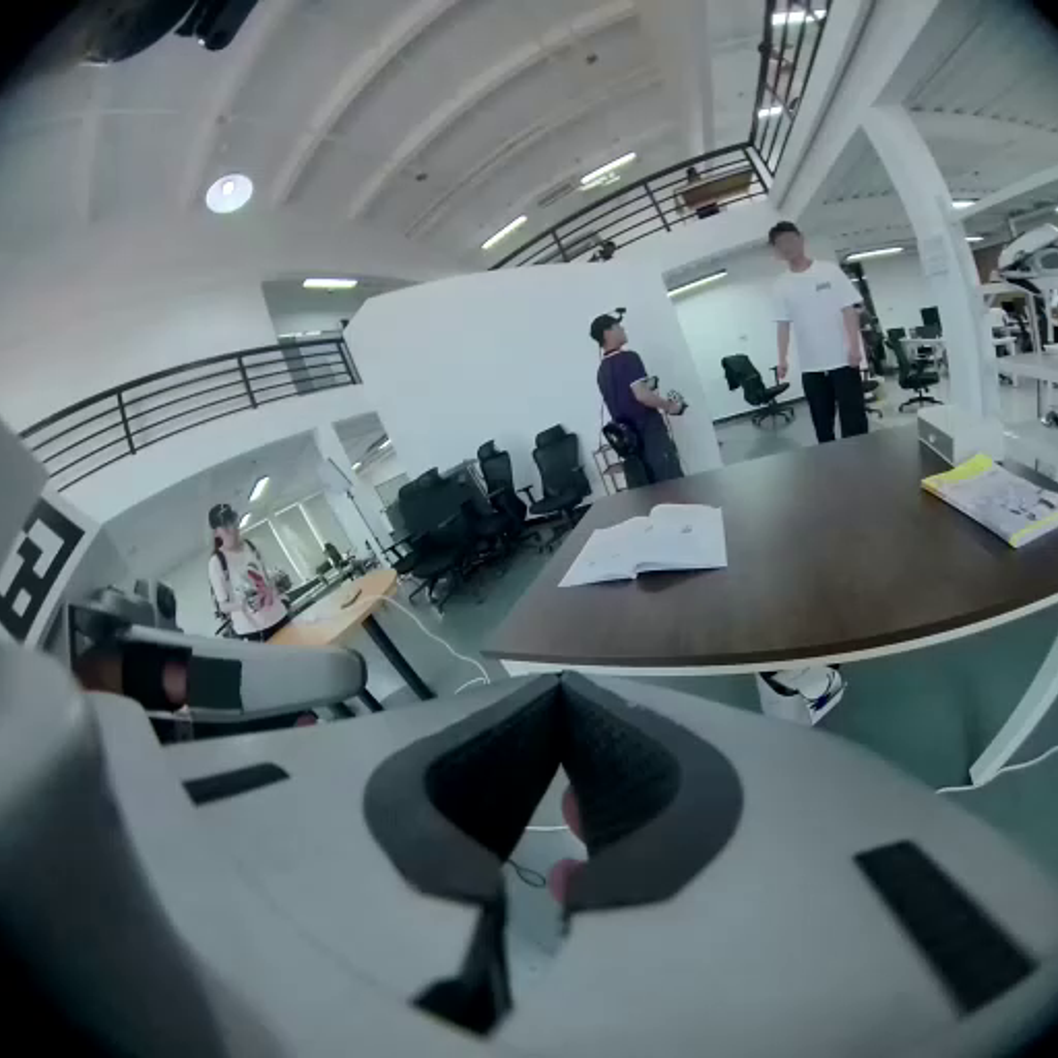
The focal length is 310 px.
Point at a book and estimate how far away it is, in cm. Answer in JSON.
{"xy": [651, 544], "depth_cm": 64.4}
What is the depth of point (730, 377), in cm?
439.9
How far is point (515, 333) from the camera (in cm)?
295.3
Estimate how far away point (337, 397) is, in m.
3.57
